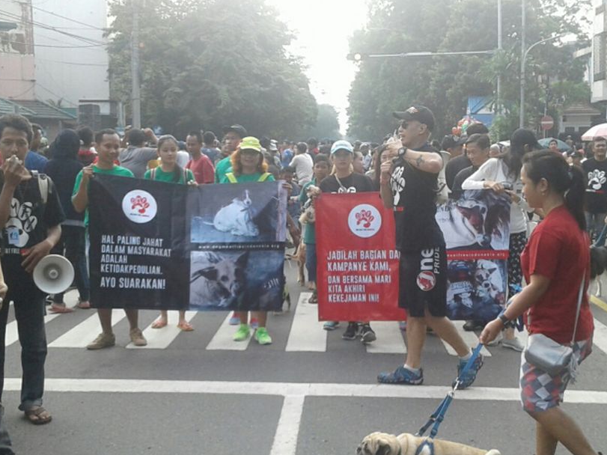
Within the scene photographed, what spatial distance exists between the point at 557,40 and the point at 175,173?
3942cm

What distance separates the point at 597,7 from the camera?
5078 centimetres

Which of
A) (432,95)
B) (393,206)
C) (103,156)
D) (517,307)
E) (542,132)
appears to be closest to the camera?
(517,307)

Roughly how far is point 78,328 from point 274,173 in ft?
23.2

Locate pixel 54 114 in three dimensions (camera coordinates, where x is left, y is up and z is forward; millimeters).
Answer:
(13215, 6015, 45679)

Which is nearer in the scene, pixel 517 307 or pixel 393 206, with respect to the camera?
pixel 517 307

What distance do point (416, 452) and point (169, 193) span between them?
15.0ft

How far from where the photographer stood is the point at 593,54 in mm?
51227

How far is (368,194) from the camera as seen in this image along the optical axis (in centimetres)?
826

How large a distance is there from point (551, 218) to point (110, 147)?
4638 millimetres

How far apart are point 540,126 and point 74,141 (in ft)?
112

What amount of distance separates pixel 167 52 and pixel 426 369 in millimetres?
37201

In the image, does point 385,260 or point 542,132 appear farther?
point 542,132

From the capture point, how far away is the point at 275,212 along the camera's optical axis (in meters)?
8.13

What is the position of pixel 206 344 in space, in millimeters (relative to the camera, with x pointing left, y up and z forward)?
(914, -1109, 8170)

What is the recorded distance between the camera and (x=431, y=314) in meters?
6.47

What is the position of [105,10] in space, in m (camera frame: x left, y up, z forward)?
(12.43, 13.63, 54.42)

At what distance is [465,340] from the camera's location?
8556mm

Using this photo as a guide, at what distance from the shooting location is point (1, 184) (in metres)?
5.28

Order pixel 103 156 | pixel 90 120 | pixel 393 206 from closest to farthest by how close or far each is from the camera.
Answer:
pixel 393 206 → pixel 103 156 → pixel 90 120

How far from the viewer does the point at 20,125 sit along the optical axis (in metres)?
5.67

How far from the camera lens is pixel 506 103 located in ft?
126

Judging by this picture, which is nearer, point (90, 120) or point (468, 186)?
point (468, 186)
